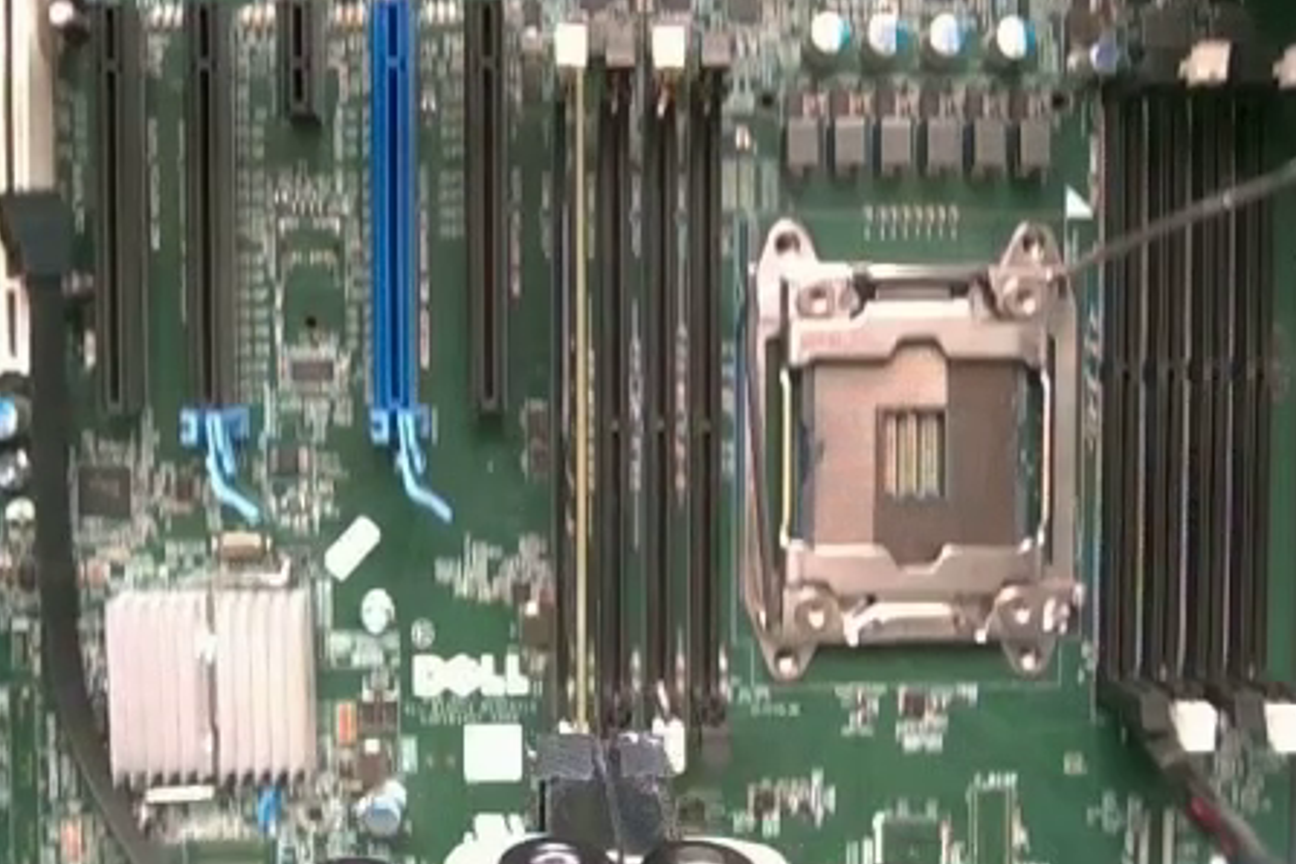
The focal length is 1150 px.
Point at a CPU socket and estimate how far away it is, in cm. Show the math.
Location: (908, 424)
Endpoints: (910, 268), (910, 642)
Span in pixels = 642 − 268 = 374 px
True span ≈ 8.4 cm
Distance = focal length × true span / span in pixels = 1150 × 8.4 / 374 = 25.8 cm
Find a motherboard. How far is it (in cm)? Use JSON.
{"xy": [592, 334], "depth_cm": 25.4}
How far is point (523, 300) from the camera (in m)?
0.256
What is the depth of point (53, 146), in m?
0.254
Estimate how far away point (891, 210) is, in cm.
25.6
